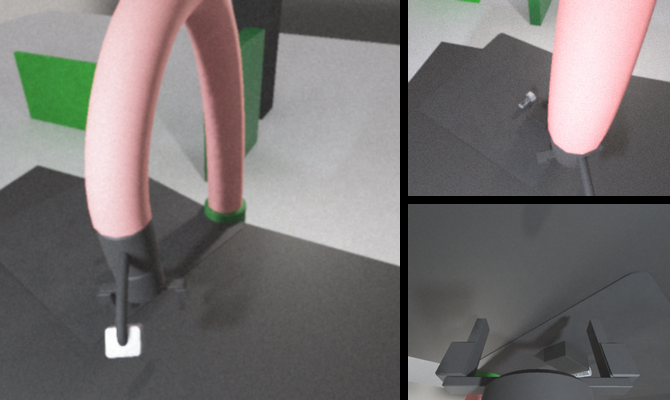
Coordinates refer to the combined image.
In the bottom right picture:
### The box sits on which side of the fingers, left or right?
right

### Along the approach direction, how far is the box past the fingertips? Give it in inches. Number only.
0.6

